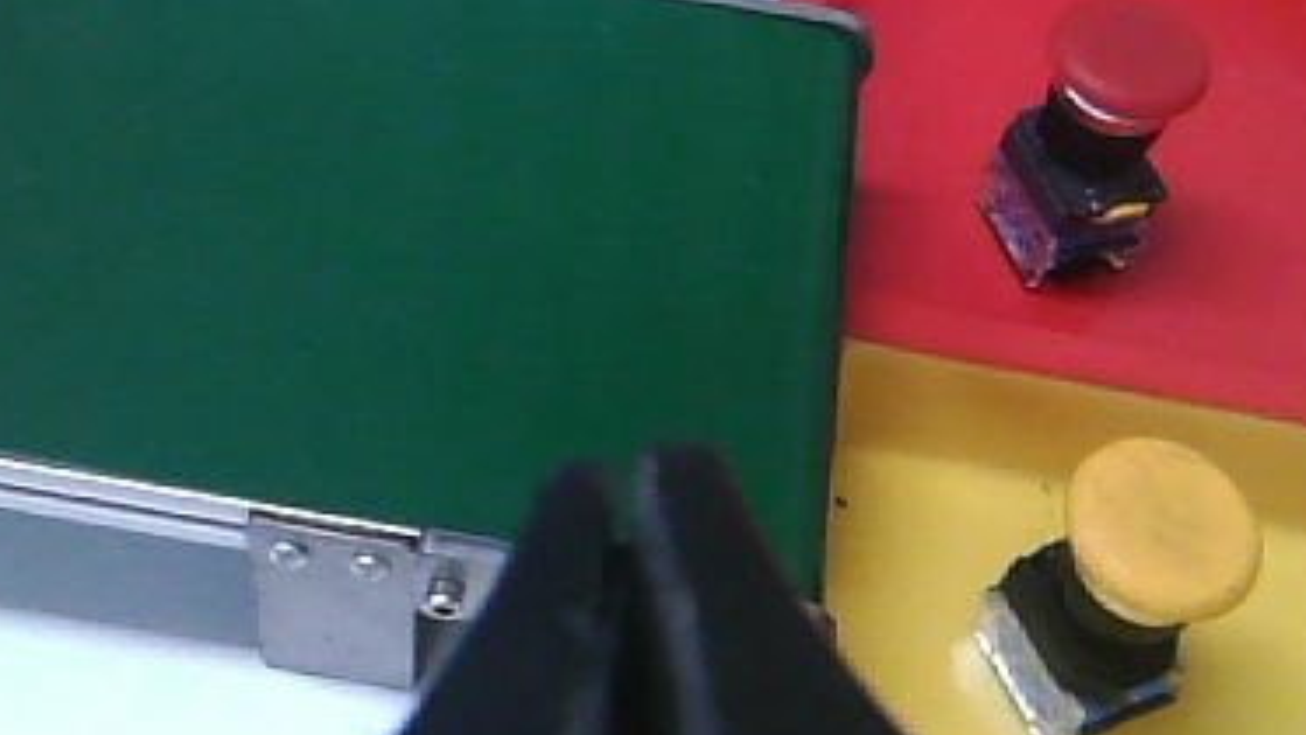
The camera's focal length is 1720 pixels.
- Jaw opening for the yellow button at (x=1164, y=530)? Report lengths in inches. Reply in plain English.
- From the image, the width of the yellow button at (x=1164, y=530) is estimated at 1.4 inches.
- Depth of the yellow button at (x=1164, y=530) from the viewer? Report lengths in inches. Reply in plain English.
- The yellow button at (x=1164, y=530) sits 13.2 inches from the camera.
